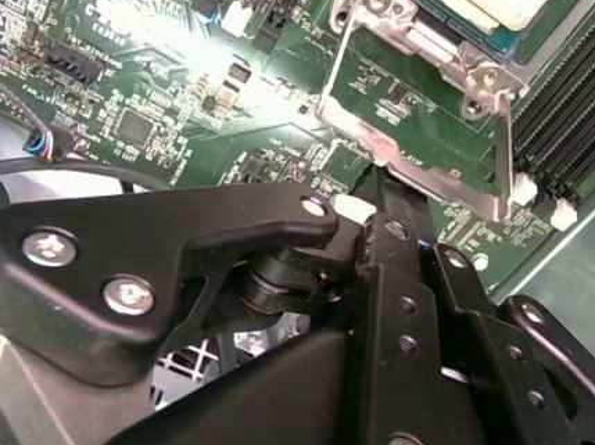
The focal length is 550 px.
The cpu cover at (387, 150) lies at a distance from the spot at pixel (513, 383) of about 9.3 centimeters.
The spot at pixel (129, 291) is at a depth of 7.2 centimeters.
The camera sees the cpu cover at (387, 150) at a depth of 16.3 centimeters.
The distance from the spot at pixel (261, 83) to the spot at pixel (473, 426) is 14.6 centimeters.
Comparing the spot at pixel (54, 57) with the spot at pixel (513, 383), the object at greater depth is the spot at pixel (54, 57).
The spot at pixel (531, 15) is at a depth of 16.8 centimeters.
